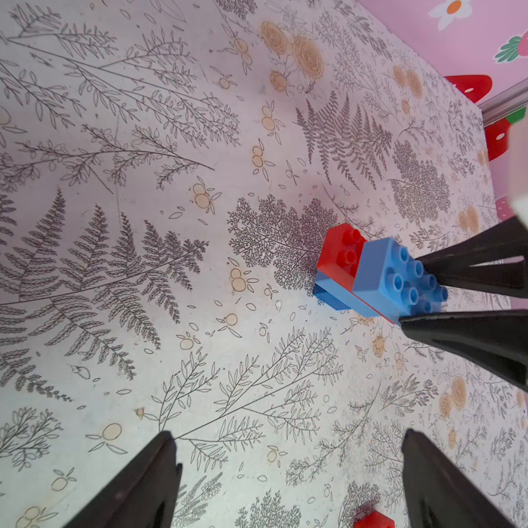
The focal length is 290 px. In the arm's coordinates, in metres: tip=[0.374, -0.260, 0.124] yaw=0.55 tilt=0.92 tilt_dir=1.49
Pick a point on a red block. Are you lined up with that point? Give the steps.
Red block: pixel (343, 258)
Where the gripper would land, going straight down: (184, 397)
Gap right in the image ≈ 0.079 m
Gap up in the image ≈ 0.082 m
Image right, in the arm's axes = (cos(yaw), sin(yaw)) = (cos(0.55), sin(0.55)) = (0.853, 0.523)
Image up, in the arm's axes = (-sin(yaw), cos(yaw)) = (-0.523, 0.853)
Move = gap right × image right + gap up × image up = 0.079 × (0.853, 0.523) + 0.082 × (-0.523, 0.853) = (0.025, 0.111) m
Goal = tip + move = (0.374, -0.260) + (0.025, 0.111) = (0.399, -0.149) m
Length of the move = √(0.025² + 0.111²) = 0.114 m
Lined up (within 0.02 m)? 0.114 ≥ 0.02, so no
